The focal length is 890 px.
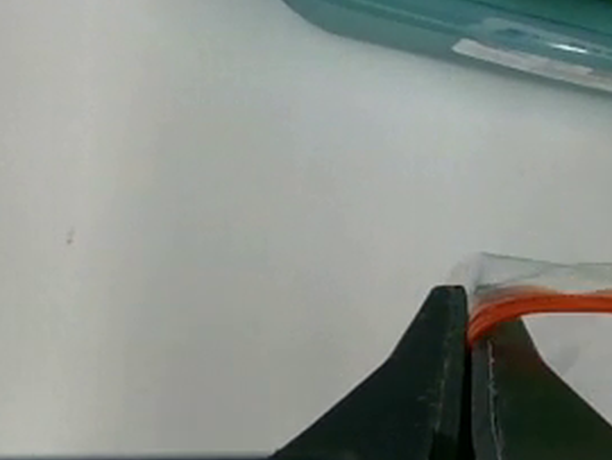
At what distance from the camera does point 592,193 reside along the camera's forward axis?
400 millimetres

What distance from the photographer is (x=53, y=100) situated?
1.222 ft

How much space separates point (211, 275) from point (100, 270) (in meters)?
0.041

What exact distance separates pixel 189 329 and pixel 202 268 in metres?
0.025

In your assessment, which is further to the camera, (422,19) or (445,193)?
(445,193)

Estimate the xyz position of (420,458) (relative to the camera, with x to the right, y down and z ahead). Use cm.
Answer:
(1.0, 2.0, 7.9)

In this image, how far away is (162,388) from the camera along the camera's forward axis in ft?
1.152

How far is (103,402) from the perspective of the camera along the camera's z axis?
1.139 feet

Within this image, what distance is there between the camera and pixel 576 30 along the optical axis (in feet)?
1.094

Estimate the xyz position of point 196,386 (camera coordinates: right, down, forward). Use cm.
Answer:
(-4.0, 5.9, 35.3)

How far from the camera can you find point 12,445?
339mm

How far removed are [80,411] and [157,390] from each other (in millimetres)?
28

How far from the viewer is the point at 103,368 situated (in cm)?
35.0

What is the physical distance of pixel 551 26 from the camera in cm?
33.2

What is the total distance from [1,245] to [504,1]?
246 millimetres

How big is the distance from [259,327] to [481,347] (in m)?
0.254

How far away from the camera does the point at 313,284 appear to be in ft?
1.213

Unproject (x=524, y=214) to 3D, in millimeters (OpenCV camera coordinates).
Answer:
(99, -7, 392)

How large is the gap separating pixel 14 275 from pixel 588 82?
25.0 cm
